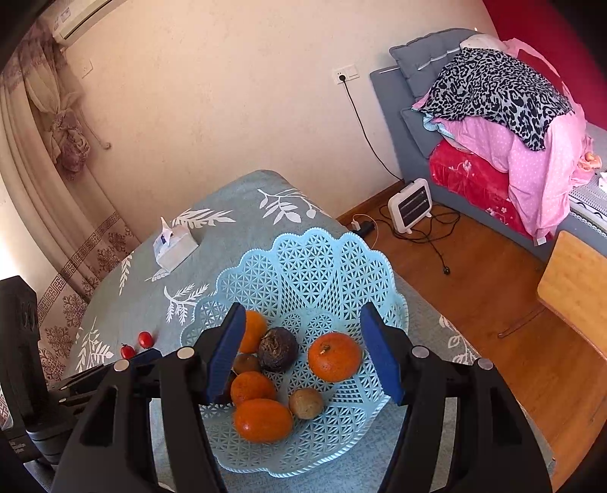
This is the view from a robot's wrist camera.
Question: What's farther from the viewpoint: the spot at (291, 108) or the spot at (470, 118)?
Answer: the spot at (291, 108)

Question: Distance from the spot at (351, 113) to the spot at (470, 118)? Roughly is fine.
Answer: 71 cm

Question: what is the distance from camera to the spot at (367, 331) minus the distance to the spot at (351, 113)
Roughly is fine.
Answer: -110 cm

